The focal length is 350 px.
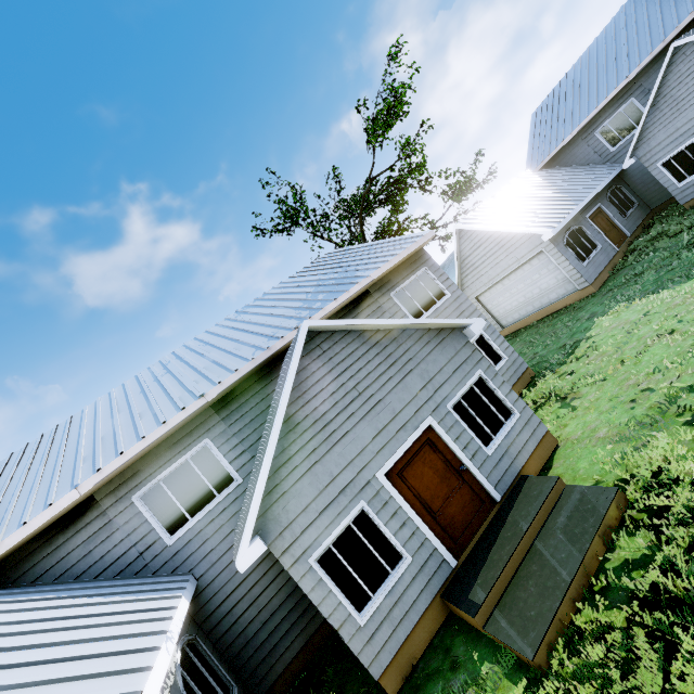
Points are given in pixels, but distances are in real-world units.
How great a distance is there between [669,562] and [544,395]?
21.0 ft

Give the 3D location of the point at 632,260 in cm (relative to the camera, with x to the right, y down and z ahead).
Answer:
(1263, -381, 1534)

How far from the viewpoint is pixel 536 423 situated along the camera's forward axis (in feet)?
26.4

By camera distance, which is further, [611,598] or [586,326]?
[586,326]

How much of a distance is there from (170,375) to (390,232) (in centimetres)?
1571

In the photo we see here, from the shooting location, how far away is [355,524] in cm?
629

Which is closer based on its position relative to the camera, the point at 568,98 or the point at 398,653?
the point at 398,653

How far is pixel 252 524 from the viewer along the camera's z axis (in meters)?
5.52

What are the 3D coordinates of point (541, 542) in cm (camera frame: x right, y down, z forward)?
(332, 334, 592)

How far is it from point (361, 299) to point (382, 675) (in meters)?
8.88

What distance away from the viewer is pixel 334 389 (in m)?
6.93

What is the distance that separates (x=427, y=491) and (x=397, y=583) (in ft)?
5.49

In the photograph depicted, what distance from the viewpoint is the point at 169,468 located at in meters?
8.25

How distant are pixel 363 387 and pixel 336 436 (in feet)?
3.73

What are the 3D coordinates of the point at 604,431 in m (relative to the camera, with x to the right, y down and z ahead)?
(5.48, 1.79, 7.39)

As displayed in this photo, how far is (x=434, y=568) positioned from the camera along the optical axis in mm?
6383

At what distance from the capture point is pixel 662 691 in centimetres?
366

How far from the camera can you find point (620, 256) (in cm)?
1653

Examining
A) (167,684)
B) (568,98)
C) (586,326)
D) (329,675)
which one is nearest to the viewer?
(167,684)

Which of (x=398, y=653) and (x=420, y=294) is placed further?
(x=420, y=294)

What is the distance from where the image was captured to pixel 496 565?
5.93 metres

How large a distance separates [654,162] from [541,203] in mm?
4420

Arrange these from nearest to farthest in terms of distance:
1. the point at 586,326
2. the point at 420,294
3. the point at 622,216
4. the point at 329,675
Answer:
the point at 329,675
the point at 420,294
the point at 586,326
the point at 622,216
